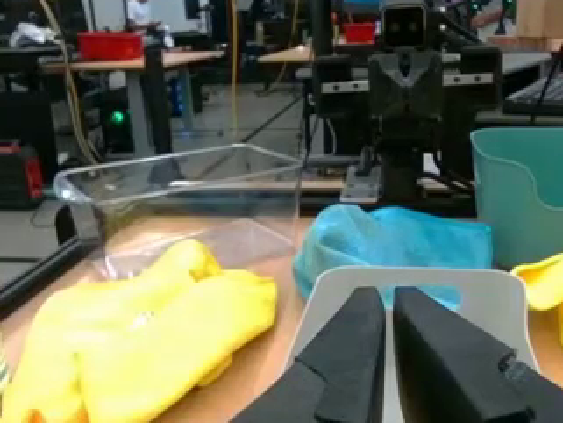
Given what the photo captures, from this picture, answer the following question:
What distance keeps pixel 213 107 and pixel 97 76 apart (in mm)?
1215

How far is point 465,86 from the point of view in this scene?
1.820 feet

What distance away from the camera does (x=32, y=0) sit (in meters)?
4.54

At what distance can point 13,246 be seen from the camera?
323.5 centimetres

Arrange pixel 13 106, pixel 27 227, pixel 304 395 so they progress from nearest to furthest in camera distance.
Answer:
1. pixel 304 395
2. pixel 27 227
3. pixel 13 106

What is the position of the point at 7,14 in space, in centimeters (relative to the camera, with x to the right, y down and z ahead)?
(-199.8, -144.3, 439.8)

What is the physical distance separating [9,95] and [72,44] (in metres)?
0.92

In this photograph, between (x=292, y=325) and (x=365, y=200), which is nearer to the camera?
(x=292, y=325)

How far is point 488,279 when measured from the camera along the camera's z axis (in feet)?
1.17

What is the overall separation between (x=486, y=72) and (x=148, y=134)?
441.4cm

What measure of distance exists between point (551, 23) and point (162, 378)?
7.253 feet

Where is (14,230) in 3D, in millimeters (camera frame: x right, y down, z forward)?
(-1557, 116, 3492)

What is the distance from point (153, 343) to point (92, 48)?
4.75 metres

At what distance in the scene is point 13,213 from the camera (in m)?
3.79

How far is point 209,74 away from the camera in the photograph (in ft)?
19.03

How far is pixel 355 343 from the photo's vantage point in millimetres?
79

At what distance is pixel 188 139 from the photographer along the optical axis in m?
5.03

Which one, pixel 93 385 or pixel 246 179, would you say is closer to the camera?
pixel 93 385

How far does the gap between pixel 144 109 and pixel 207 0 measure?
142.4 cm

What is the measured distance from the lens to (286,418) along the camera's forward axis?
0.198ft

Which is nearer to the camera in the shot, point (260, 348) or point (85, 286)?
point (260, 348)

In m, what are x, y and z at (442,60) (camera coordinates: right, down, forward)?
(0.161, -0.150, 0.557)

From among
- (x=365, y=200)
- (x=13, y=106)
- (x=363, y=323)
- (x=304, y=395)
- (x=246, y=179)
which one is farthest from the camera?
(x=13, y=106)
